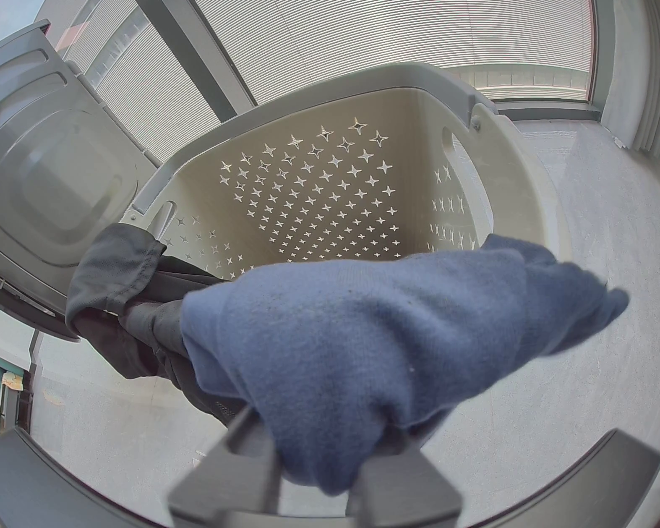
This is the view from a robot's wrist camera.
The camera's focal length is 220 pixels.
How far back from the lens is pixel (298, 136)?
246mm
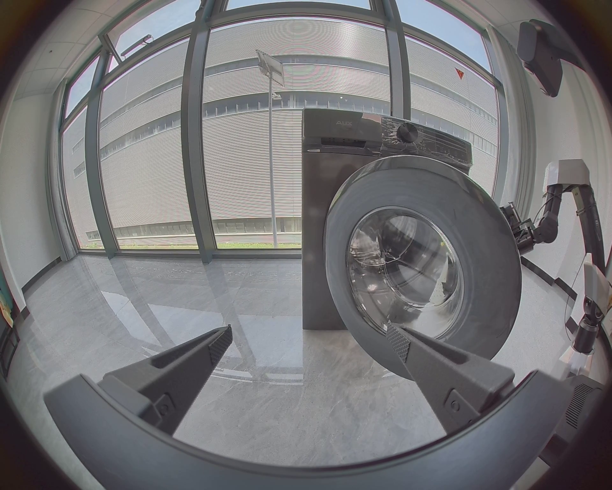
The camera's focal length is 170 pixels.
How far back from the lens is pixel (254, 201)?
1228mm
